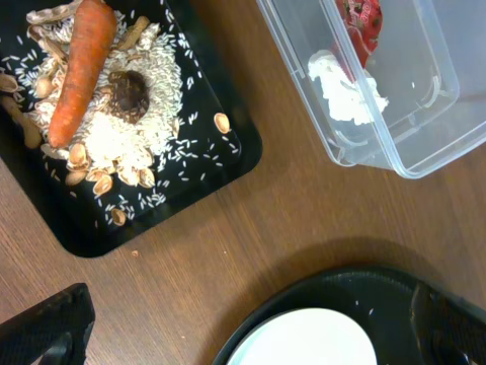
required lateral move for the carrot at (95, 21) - left
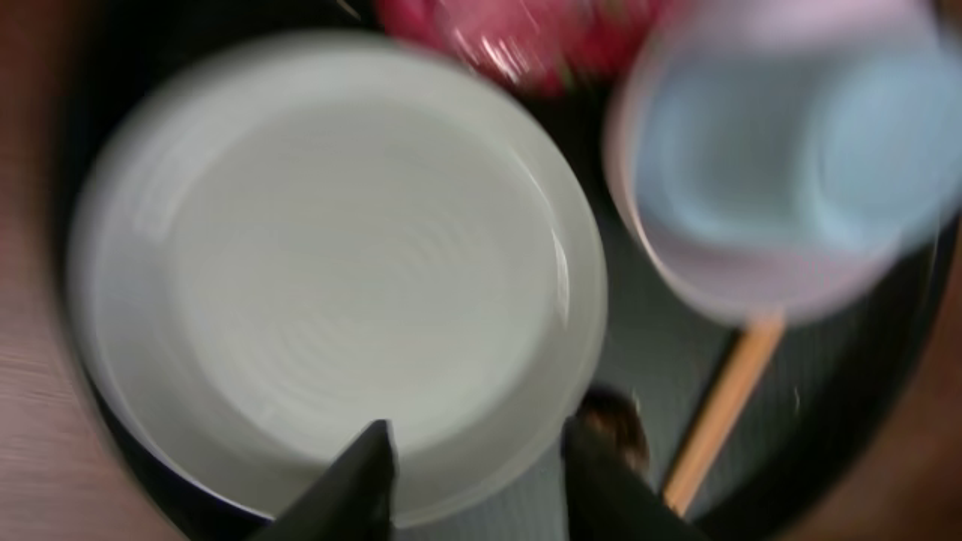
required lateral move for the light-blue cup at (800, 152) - right
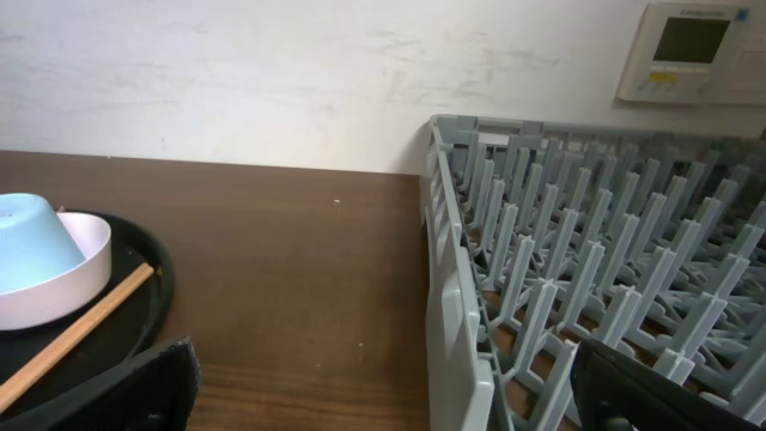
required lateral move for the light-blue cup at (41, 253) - left
